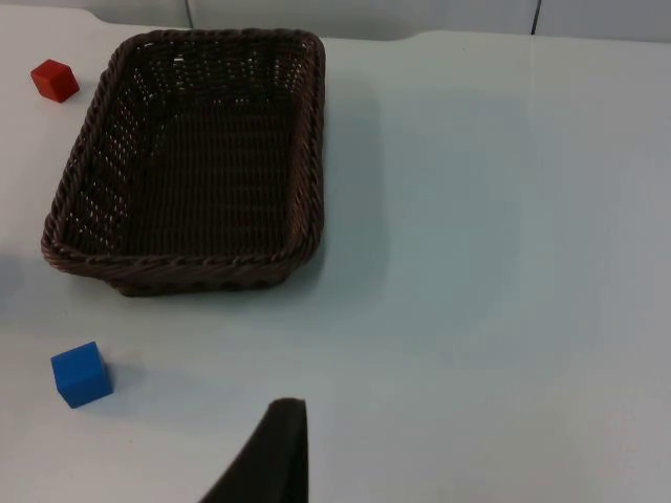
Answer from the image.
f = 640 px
how far between the spot at [194, 111] and the spot at [149, 82]
Measure in meters. Tell me briefly.

About 0.049 m.

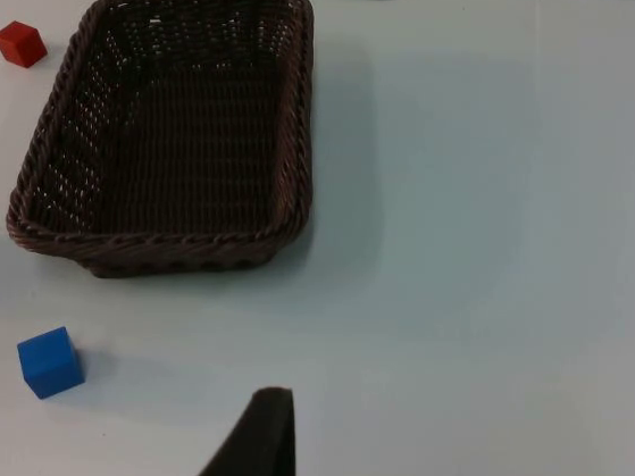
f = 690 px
how far between the spot at [282, 180] and the spot at [418, 428]
Measure in meters. Tell me briefly.

About 0.191 m.

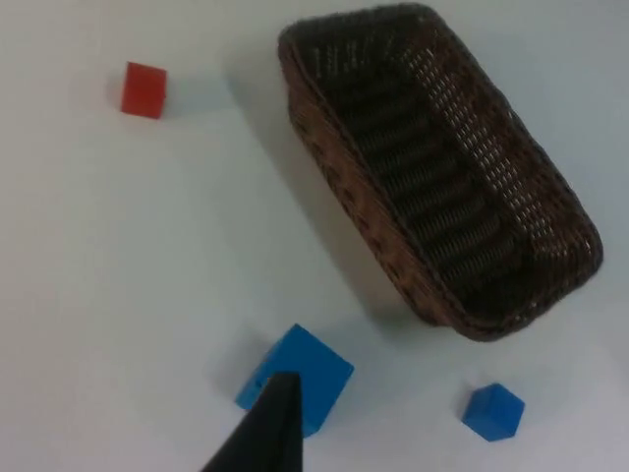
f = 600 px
how far between the spot at [465, 382] and the spot at [77, 317]
Measure in meters. Tell me briefly.

About 0.287 m.

